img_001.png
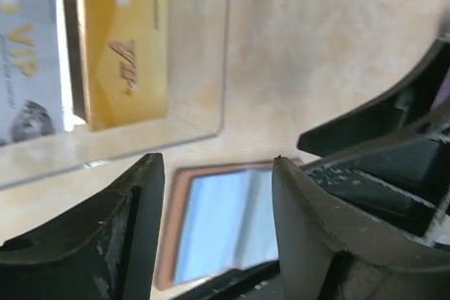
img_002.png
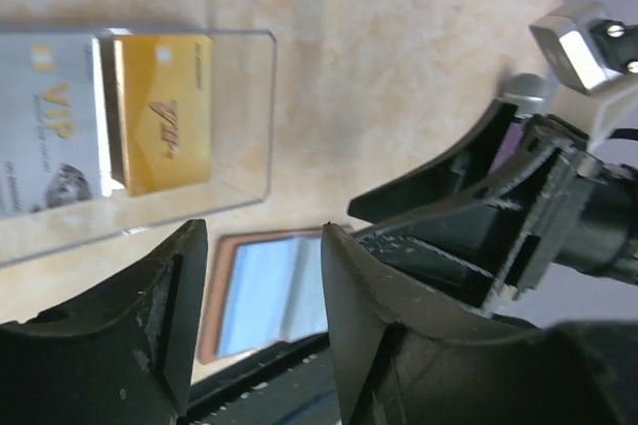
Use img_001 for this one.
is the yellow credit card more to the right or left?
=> Left.
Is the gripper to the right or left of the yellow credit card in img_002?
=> Right.
